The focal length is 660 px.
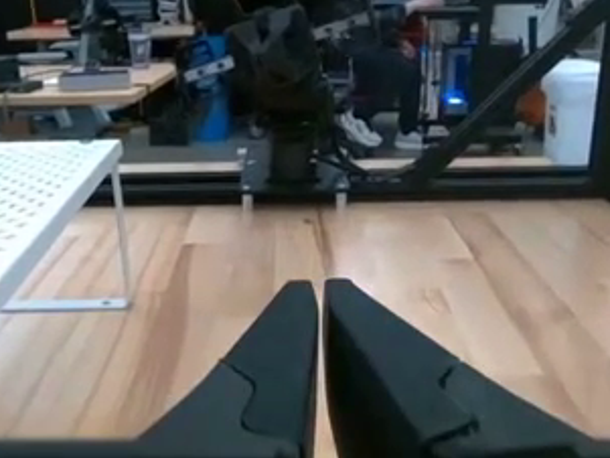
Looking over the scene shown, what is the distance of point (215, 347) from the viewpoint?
1.579ft

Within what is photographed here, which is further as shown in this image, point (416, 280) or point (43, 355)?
point (416, 280)

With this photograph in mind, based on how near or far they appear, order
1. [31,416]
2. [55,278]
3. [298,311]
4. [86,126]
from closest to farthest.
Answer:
[298,311] → [31,416] → [55,278] → [86,126]

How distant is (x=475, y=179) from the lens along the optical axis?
0.812 metres

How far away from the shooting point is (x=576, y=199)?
2.636ft

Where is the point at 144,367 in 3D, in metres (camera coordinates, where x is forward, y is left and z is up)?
(0.454, 0.112, -0.096)

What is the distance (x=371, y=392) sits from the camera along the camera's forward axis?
2.91 inches

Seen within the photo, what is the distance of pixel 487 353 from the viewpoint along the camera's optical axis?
477 mm

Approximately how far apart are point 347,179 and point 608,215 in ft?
0.960

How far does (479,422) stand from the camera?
0.206 ft

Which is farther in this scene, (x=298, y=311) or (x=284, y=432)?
(x=298, y=311)

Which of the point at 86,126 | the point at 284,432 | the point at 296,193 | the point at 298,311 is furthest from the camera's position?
the point at 86,126

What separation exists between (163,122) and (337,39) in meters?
1.889

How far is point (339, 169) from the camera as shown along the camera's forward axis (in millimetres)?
802

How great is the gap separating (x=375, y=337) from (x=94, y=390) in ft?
1.279

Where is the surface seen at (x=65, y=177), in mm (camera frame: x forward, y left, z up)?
(397, 149, 32)

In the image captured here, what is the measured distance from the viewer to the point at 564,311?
1.763ft

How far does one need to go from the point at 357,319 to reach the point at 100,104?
222.2 centimetres

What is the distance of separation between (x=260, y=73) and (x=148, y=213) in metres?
0.263

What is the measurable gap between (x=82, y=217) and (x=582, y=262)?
0.525 meters

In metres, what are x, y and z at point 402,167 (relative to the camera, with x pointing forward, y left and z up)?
(0.798, -0.116, 0.075)

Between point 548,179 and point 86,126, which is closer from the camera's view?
point 548,179

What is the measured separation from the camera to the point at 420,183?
2.606 feet
